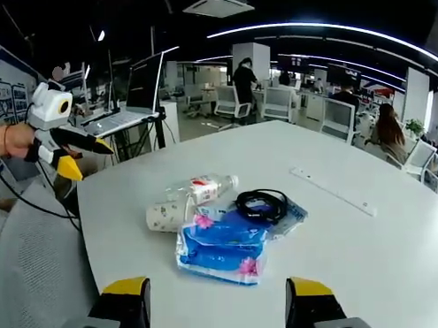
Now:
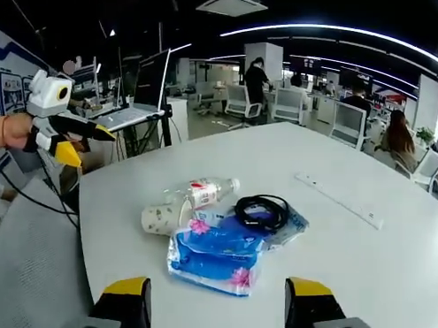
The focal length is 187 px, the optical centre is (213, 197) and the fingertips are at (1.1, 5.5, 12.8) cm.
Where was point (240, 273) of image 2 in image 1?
[247, 263]
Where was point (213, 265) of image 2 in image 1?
[221, 257]
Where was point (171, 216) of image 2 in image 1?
[176, 212]
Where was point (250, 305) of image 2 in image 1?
[258, 294]
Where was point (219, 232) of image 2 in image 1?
[222, 225]
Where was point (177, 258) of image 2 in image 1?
[185, 252]
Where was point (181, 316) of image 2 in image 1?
[192, 308]
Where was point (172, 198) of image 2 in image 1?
[175, 196]
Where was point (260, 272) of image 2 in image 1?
[266, 262]
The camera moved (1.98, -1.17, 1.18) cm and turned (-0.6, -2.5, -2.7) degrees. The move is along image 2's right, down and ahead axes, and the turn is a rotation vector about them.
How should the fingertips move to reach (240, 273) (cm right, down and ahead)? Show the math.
Match in image 1: (247, 263)
Lens distortion: small
Corrected for the turn = (247, 263) rotated by (0.6, 2.5, 2.7) degrees = (252, 263)
Disparity in x = 252 - 240 = 12 px
Pixels from centre = 252 - 213 = 39 px
Depth = (focal length · move right - pixels from centre · move ahead) / disparity = (187 · 1.98 - 39 · 1.18) / 12 = (370.26 - 46.02) / 12 = 324.24 / 12 = 27.0 cm
Right of the camera ≈ 4.2 cm
Down from the camera ≈ 11.9 cm
From the fingertips = (right, down, depth) - fingertips = (4.2, 11.9, 27.0) - (1.1, 5.5, 12.8) = (3.1, 6.4, 14.2) cm
Would closing now pinch that exact spot? no
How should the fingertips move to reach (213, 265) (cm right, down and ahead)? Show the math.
Match in image 1: (221, 257)
Lens distortion: small
Corrected for the turn = (221, 257) rotated by (0.6, 2.5, 2.7) degrees = (226, 255)
Disparity in x = 226 - 213 = 13 px
Pixels from centre = 226 - 213 = 13 px
Depth = (focal length · move right - pixels from centre · move ahead) / disparity = (187 · 1.98 - 13 · 1.18) / 13 = (370.26 - 15.34) / 13 = 354.92 / 13 = 27.3 cm
Right of the camera ≈ 0.1 cm
Down from the camera ≈ 10.5 cm
From the fingertips = (right, down, depth) - fingertips = (0.1, 10.5, 27.3) - (1.1, 5.5, 12.8) = (-1.0, 5.0, 14.5) cm
Would closing now pinch that exact spot? no
